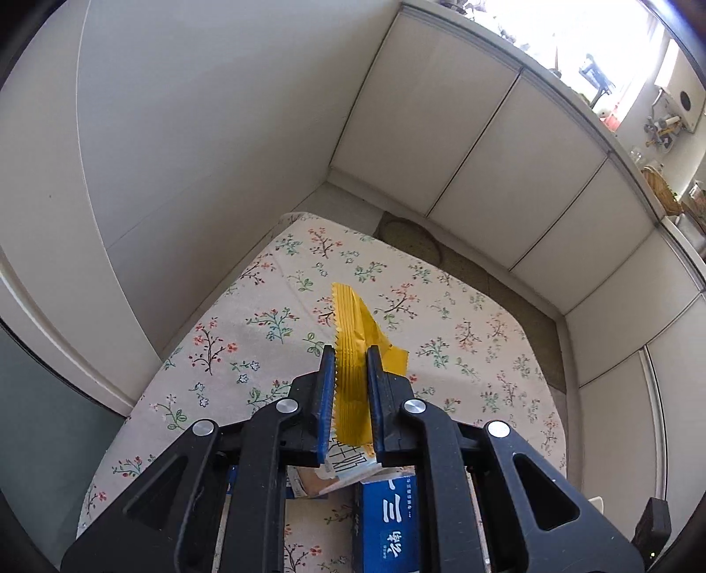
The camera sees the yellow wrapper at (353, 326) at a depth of 12.7cm.
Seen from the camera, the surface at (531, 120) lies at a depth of 56.8cm.
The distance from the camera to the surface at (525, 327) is 91.9cm.
